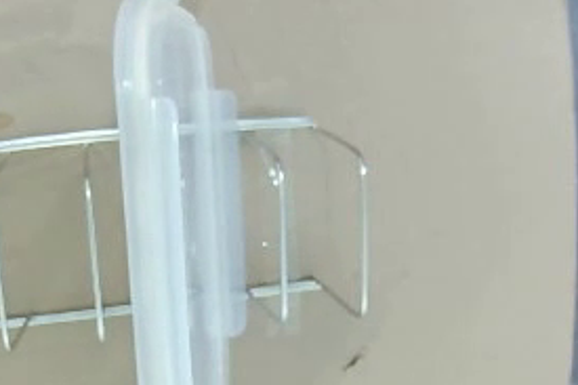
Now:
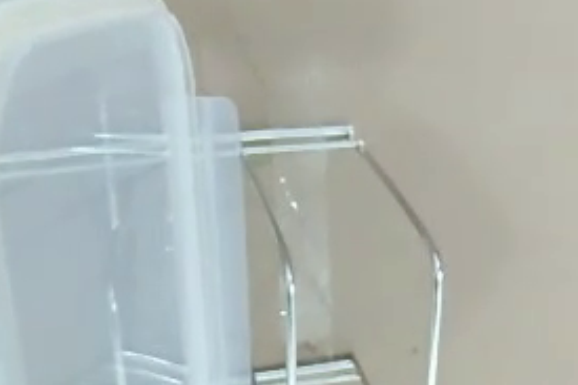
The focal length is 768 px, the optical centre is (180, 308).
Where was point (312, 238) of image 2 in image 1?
[283, 192]
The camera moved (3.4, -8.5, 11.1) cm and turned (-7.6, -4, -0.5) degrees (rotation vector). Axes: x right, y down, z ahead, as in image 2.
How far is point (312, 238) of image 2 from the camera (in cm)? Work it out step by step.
In image 1: (283, 192)
Lens distortion: small
Without the rotation = (283, 192) rotated by (7.6, 4, 0.5) degrees = (344, 84)
Shift in y = 84 - 238 = -154 px
Pixels from centre = 84 - 308 = -224 px
Depth = (focal length * move down - pixels from centre * move ahead) / shift = (768 * (-8.5) - (-224) * 11.1) / (-154) = (-6528 - (-2486.4)) / (-154) = -4041.6 / (-154) = 26.2 cm
